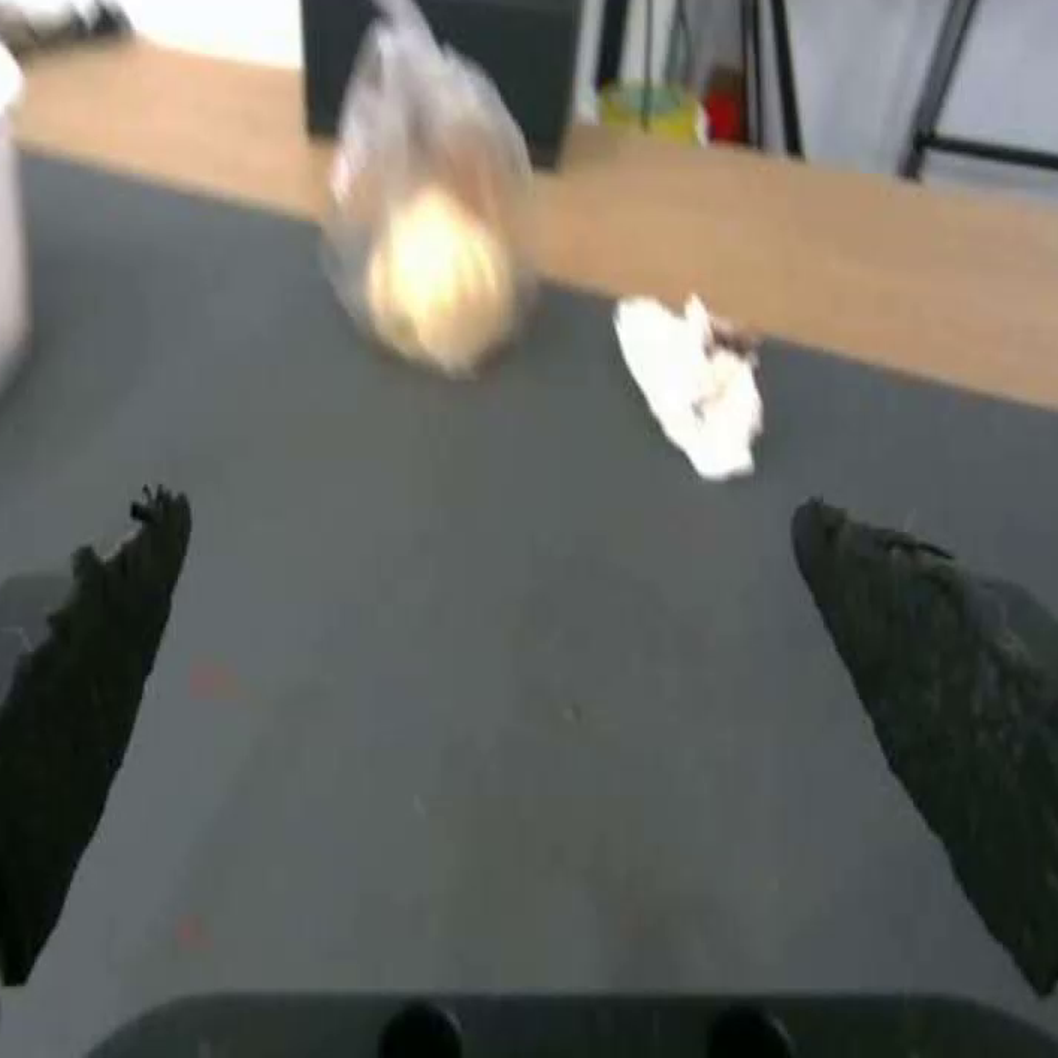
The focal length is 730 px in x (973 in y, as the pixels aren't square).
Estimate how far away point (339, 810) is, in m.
0.212
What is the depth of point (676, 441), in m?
0.326
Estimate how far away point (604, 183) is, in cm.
53.1
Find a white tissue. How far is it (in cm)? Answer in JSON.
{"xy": [700, 390], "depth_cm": 33.0}
